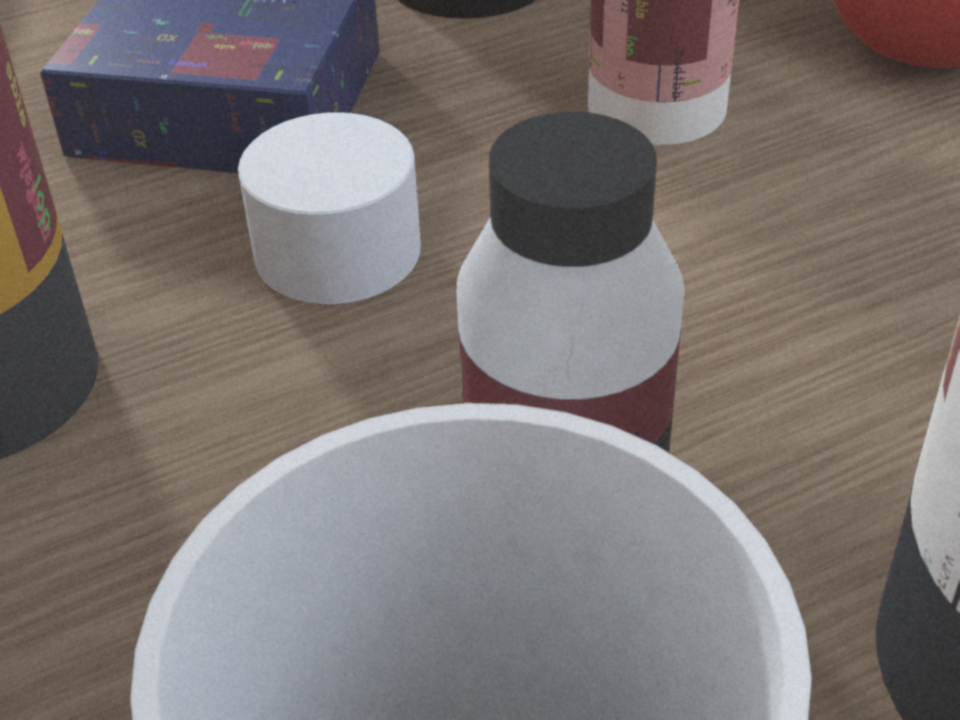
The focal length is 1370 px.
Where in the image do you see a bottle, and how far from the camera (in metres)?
(573, 279), 0.244 metres

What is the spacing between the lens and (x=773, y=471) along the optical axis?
0.317 m

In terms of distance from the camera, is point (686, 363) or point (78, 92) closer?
point (686, 363)

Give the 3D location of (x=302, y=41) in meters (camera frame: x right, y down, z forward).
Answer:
(-0.052, -0.094, 0.406)

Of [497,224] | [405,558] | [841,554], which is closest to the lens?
[405,558]

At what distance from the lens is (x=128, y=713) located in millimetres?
274

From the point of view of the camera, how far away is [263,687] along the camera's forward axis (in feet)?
0.662

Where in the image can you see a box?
(203, 76)

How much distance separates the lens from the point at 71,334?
0.329 m

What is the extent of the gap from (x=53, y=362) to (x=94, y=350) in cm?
2.4

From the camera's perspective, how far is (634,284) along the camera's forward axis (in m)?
0.248

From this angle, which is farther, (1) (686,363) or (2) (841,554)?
(1) (686,363)

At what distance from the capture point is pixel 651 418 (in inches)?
10.53

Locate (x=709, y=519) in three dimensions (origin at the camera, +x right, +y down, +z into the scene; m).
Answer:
(0.030, 0.021, 0.178)

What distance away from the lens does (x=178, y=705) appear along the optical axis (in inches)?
6.73

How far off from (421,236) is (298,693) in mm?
194

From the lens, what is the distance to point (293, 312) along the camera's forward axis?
1.191ft

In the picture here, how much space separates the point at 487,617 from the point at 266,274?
0.171 m

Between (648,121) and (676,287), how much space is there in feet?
0.534
